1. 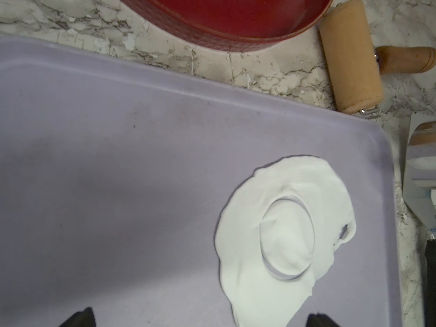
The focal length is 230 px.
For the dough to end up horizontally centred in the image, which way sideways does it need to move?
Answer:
Left
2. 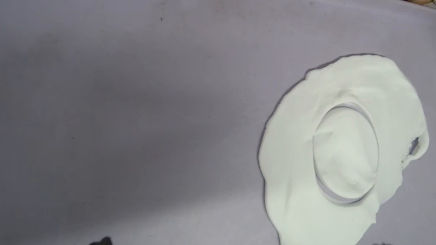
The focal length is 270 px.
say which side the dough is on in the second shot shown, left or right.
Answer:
Right
